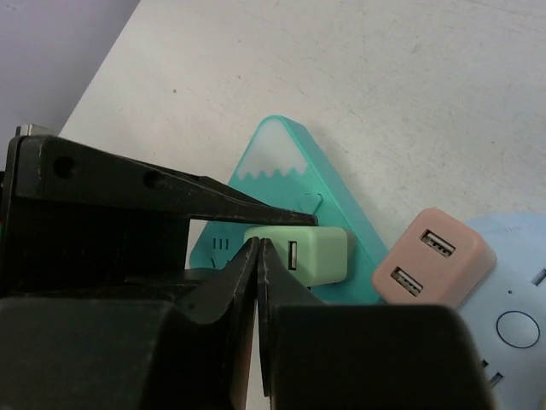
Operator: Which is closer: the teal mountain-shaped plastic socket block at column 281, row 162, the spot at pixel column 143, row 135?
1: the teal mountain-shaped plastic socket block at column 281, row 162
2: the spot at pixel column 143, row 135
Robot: 1: the teal mountain-shaped plastic socket block at column 281, row 162
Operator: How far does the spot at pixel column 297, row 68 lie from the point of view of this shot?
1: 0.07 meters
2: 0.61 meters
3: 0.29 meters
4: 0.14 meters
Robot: 3: 0.29 meters
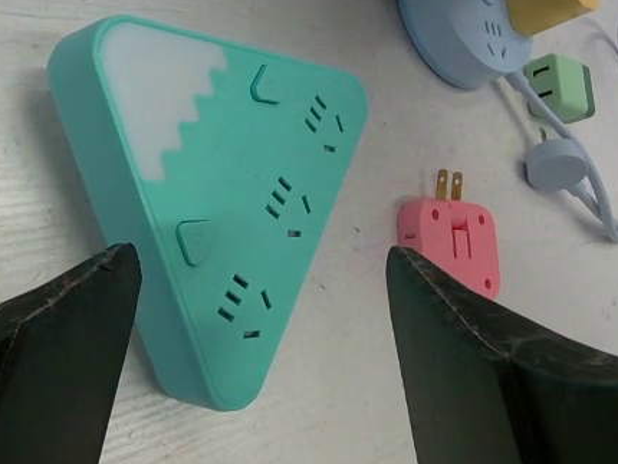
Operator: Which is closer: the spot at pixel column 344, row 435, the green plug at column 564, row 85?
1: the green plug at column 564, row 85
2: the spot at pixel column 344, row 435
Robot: 2: the spot at pixel column 344, row 435
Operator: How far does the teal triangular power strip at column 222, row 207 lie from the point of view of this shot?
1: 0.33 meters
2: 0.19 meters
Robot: 2: 0.19 meters
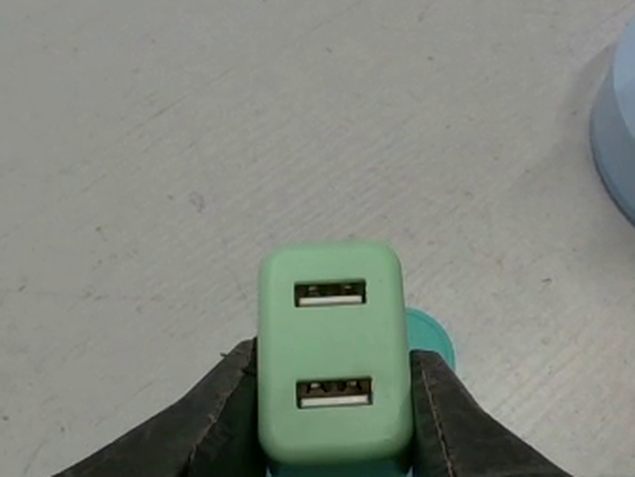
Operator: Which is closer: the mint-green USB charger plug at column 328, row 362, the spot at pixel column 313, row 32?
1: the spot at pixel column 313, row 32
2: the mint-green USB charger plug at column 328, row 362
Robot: 2: the mint-green USB charger plug at column 328, row 362
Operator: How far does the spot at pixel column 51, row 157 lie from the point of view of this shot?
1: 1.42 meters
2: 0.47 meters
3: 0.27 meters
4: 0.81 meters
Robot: 3: 0.27 meters
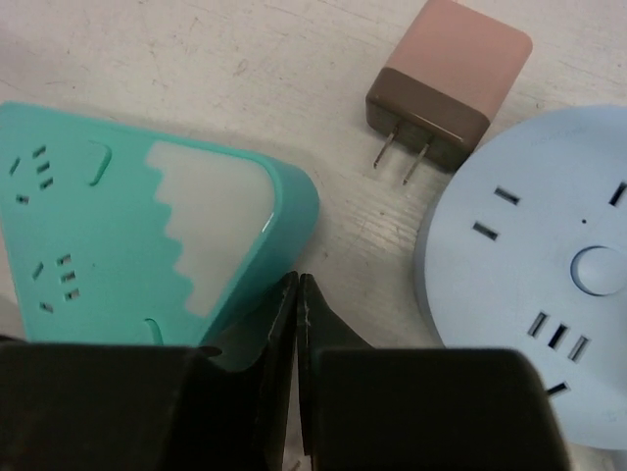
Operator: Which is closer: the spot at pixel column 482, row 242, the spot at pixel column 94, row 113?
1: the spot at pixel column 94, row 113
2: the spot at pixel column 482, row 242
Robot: 2: the spot at pixel column 482, row 242
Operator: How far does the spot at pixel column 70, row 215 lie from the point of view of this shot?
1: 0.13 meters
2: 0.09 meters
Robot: 1: 0.13 meters
